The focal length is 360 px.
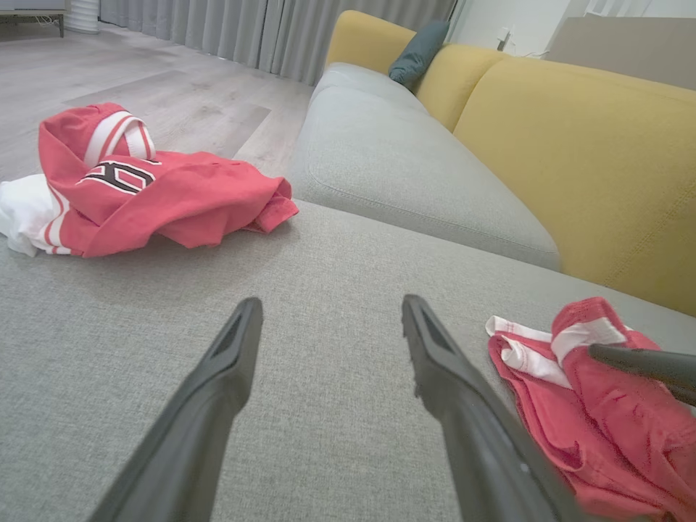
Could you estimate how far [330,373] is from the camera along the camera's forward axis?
0.227m

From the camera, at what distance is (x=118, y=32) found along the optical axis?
2935mm

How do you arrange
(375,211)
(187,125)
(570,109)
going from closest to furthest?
(375,211) → (570,109) → (187,125)

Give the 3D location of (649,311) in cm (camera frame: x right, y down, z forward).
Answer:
(41.6, 7.0, 49.2)

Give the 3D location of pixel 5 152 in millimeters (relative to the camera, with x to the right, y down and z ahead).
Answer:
(-1015, -325, 974)

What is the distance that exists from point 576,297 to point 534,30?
1900 millimetres

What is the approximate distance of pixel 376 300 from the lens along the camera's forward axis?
30.2cm

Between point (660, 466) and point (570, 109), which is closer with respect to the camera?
point (660, 466)

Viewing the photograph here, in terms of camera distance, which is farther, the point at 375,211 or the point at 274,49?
the point at 274,49

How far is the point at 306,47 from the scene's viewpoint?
337.9 centimetres

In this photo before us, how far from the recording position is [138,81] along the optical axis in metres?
1.930

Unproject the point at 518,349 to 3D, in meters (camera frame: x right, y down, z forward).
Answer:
(0.125, 0.065, 0.263)

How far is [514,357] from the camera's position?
25.9 centimetres

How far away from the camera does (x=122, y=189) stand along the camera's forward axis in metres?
0.232

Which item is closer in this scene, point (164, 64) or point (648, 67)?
point (648, 67)

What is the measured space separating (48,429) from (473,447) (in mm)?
196

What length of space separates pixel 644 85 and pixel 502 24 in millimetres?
1757

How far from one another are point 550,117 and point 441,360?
1100 millimetres

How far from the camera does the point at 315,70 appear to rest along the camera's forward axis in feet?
11.394

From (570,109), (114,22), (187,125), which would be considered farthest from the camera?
(114,22)

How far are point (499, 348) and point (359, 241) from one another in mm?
177

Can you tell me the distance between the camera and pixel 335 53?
2.603 metres

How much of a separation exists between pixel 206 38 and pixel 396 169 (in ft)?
11.488
